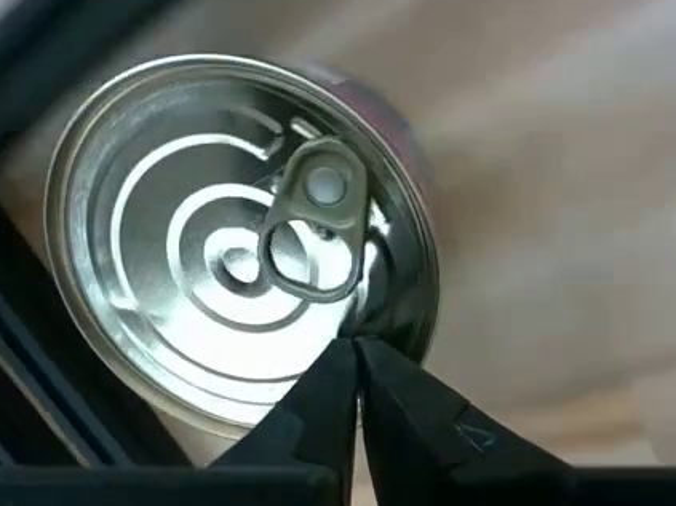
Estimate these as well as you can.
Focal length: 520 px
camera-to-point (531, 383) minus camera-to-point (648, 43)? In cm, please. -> Along the optical axis, point (531, 383) is offset behind point (648, 43) by 4.1cm.
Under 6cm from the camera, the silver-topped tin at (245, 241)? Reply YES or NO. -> NO
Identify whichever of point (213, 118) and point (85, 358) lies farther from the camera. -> Out of point (213, 118) and point (85, 358), the one further from the camera is point (85, 358).
